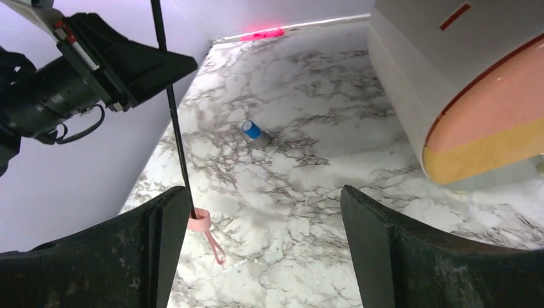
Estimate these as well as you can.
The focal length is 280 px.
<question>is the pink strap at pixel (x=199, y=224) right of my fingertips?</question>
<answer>no</answer>
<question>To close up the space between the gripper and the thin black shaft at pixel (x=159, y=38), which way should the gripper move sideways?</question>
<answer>left</answer>
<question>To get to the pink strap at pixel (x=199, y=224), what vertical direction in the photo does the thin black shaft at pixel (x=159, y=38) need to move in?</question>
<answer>down</answer>
